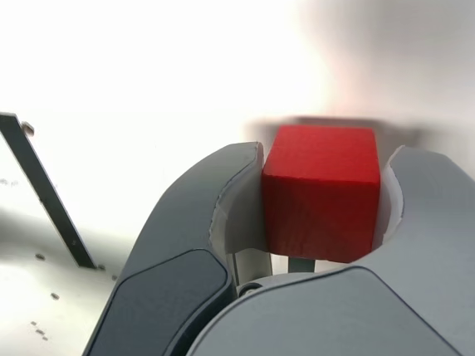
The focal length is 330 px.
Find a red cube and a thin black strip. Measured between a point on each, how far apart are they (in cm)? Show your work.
Red cube: pixel (322, 188), depth ≈ 10.5 cm
Thin black strip: pixel (46, 195), depth ≈ 23.9 cm
Gap in the image plane ≈ 18.1 cm
Depth gap = 23.9 - 10.5 = 13.4 cm
Distance = sqrt(gap in the image plane^2 + depth gap^2) = sqrt(18.1^2 + 13.4^2) = 22.5 cm
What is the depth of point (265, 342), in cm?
5.2
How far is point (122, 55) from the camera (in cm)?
15.9
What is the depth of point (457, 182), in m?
0.082
